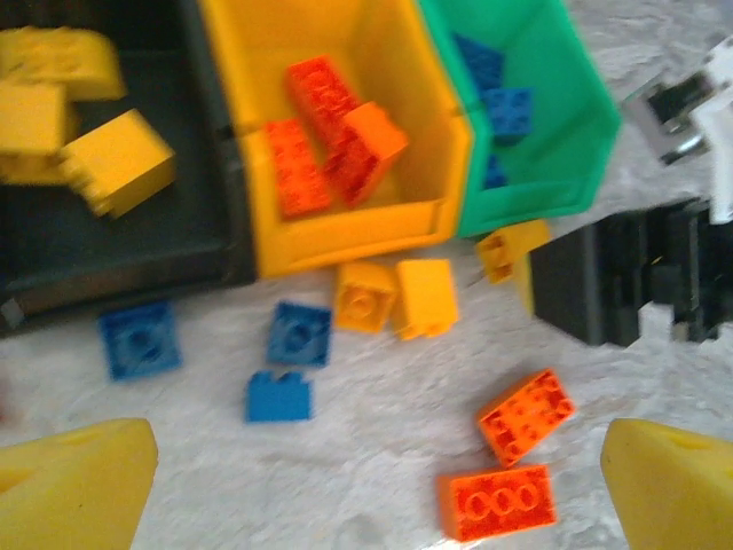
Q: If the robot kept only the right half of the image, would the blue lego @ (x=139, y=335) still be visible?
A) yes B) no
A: B)
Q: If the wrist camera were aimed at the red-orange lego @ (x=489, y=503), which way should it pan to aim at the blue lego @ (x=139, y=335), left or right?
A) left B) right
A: A)
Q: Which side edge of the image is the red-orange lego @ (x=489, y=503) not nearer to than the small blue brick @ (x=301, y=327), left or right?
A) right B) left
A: B)
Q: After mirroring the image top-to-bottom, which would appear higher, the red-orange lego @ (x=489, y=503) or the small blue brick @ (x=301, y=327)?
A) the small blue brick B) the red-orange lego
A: B)
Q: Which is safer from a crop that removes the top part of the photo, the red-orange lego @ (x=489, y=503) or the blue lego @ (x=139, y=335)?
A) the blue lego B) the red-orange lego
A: B)
